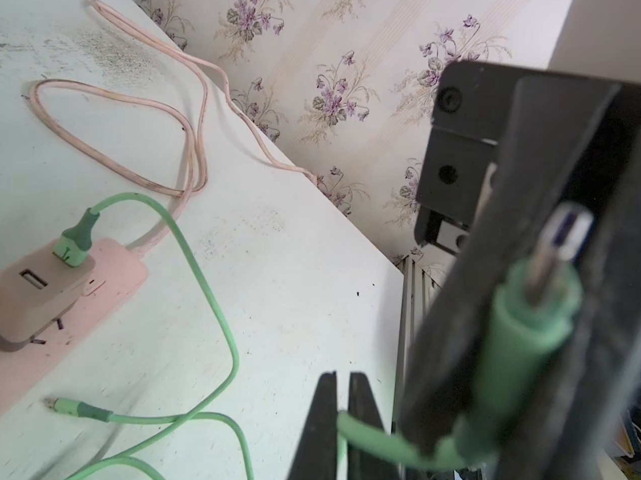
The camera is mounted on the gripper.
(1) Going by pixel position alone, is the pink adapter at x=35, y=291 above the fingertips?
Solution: Yes.
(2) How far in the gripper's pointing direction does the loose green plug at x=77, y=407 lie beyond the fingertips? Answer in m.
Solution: Approximately 0.069 m.
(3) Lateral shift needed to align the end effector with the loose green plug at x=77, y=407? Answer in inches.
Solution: Left by 6.5 in.
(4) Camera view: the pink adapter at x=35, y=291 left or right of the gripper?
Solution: Left.
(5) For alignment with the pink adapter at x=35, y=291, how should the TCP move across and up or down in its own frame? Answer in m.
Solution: Left by 0.156 m, down by 0.028 m.
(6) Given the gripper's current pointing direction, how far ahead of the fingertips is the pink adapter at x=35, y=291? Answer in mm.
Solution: Approximately 70 mm.
